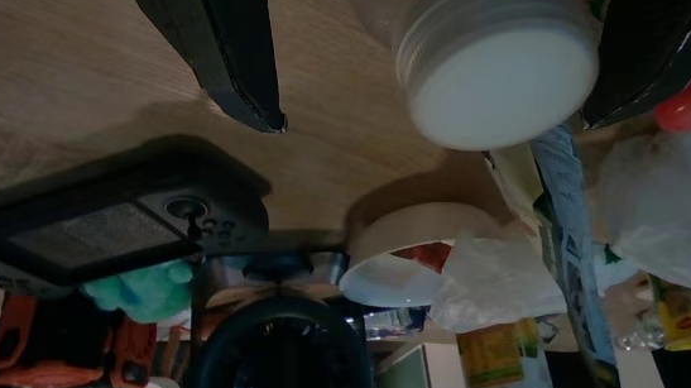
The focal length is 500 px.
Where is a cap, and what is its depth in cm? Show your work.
Location: (498, 57)
Edges: (400, 83), (585, 21)
Apparent size = √((585 − 400)² + (83 − 21)²) = 195 px
Actual size ≈ 3.1 cm
Distance from the camera = focal length × actual size / apparent size = 500 × 3.1 / 195 = 7.9 cm
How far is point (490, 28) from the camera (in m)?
0.073
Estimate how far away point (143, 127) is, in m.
0.278
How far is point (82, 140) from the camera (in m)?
0.282
